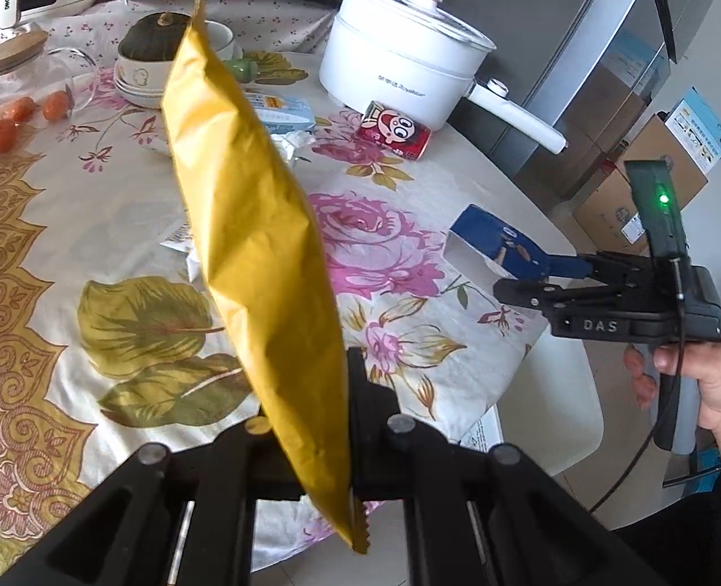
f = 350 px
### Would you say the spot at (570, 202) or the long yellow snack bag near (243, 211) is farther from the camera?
spot at (570, 202)

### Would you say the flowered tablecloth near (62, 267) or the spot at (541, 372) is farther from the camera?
spot at (541, 372)

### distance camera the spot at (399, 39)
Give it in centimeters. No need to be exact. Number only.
33

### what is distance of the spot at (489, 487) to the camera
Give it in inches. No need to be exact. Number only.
3

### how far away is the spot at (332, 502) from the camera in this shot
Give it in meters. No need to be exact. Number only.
0.07

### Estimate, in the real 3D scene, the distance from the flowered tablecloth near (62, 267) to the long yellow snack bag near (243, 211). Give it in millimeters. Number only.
253

